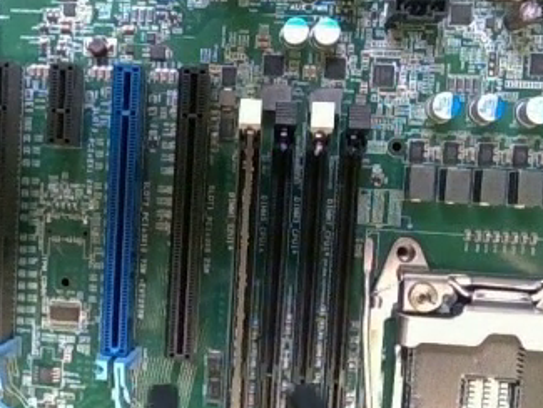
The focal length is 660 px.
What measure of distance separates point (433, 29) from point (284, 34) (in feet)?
0.15

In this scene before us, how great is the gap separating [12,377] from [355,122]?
0.447ft

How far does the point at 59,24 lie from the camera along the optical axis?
205 mm

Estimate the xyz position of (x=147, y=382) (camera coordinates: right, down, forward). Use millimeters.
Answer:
(-40, 58, 209)

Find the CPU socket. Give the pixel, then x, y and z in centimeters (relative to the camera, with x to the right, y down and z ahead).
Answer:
[492,393], at (6.7, 5.8, 21.0)

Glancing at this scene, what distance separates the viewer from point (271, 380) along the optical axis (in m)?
0.21

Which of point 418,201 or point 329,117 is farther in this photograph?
point 418,201

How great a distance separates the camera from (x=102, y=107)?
8.13 inches

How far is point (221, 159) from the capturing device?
0.680 ft

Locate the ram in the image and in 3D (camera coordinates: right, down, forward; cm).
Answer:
(244, 311), at (-0.9, 3.4, 20.7)

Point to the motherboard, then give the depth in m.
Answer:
(65, 261), 0.208 m

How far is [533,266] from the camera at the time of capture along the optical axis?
0.692 ft

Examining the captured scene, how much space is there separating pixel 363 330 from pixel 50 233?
0.10 metres

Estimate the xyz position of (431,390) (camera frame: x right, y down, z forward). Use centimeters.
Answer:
(4.9, 5.7, 20.9)

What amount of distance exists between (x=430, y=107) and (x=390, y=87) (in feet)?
0.04

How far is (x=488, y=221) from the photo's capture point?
210 millimetres

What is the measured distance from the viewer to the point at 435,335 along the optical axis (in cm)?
20.3

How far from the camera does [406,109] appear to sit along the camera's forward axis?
20.9cm
